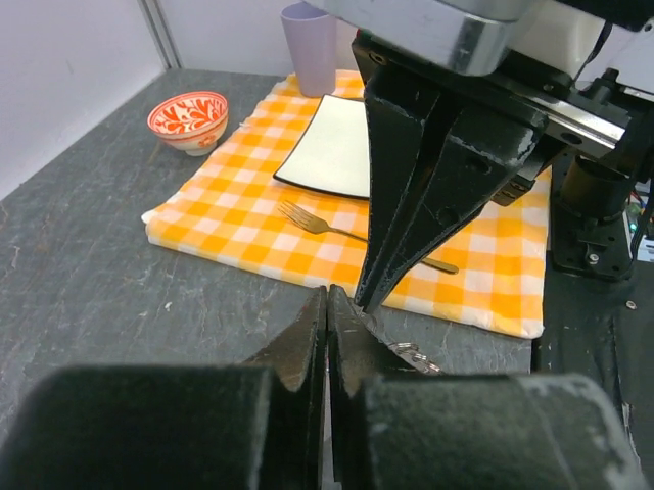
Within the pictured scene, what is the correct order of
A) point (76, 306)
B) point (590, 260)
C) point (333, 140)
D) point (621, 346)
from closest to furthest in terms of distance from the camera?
point (621, 346) → point (590, 260) → point (76, 306) → point (333, 140)

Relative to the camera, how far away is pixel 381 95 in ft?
0.388

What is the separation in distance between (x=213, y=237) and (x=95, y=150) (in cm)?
32.1

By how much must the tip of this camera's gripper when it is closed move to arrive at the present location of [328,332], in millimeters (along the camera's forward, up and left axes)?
(-45, -4, -1)

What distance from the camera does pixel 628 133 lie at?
1.093 ft

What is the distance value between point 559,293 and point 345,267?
0.209m

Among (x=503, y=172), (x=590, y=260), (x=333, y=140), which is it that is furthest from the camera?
(x=333, y=140)

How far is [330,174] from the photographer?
50.8 centimetres

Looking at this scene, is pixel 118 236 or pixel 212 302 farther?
pixel 118 236

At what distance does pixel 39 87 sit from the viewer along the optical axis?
2.014 ft

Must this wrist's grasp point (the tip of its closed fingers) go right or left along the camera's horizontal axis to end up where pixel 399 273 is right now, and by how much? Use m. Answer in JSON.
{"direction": "right", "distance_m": 0.030}

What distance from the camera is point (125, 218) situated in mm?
511

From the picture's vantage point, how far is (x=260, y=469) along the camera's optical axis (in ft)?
0.112

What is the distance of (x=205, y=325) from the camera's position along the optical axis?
396mm

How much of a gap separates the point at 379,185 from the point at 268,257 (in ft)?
0.973

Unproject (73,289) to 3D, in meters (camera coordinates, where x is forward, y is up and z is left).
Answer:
(0.441, -0.048, 0.289)

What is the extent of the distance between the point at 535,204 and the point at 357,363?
17.16 inches

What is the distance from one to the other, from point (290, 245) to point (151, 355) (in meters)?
0.177

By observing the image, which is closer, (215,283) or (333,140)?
(215,283)

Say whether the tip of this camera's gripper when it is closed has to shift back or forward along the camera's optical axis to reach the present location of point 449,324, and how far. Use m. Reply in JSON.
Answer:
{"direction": "forward", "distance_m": 0.224}

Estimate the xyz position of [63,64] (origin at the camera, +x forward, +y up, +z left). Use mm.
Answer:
(643, 295, 436)

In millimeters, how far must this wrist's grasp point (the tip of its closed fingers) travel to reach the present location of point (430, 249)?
47

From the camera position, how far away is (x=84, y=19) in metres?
0.661

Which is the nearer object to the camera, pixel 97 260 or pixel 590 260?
pixel 590 260

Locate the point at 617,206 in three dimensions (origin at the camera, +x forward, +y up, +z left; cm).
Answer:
(40.7, 4.1, -29.2)

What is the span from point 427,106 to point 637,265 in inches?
15.35

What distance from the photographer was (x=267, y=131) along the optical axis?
60.3cm
